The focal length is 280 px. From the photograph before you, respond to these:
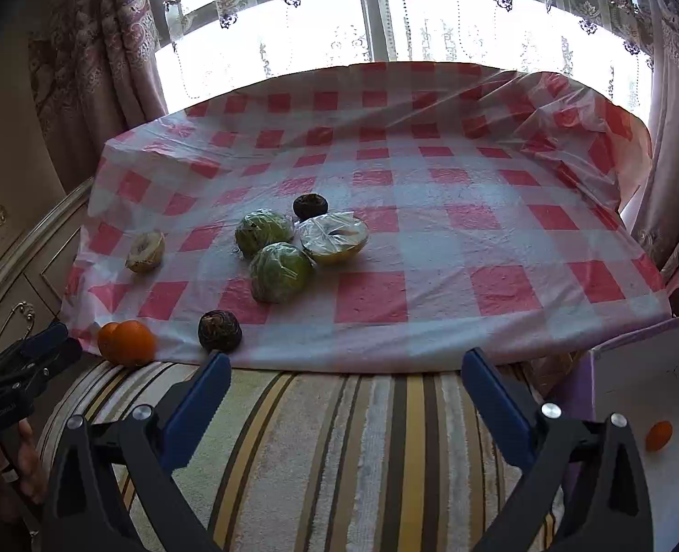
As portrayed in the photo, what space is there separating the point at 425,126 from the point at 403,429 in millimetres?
588

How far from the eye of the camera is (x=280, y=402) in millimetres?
158

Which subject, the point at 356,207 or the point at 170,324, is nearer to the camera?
the point at 170,324

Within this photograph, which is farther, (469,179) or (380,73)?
(380,73)

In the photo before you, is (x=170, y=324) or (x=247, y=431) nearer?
(x=247, y=431)

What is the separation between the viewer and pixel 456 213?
29.9cm

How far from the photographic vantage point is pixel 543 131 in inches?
14.13

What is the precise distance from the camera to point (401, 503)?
99 millimetres

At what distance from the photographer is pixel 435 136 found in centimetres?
51.9

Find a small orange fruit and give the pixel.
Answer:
(658,436)

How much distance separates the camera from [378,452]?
0.124 meters

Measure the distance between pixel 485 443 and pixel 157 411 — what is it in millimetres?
157

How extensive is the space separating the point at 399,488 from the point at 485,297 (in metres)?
0.160

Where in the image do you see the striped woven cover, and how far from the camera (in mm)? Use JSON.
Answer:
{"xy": [348, 453], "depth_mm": 124}

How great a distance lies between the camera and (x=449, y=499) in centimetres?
9.8

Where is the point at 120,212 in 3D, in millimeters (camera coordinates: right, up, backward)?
(-400, 115, -389)

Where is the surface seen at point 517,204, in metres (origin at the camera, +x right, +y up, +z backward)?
(0.223, 0.089, -0.296)

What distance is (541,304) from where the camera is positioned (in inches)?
7.47

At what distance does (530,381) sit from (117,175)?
66.1cm
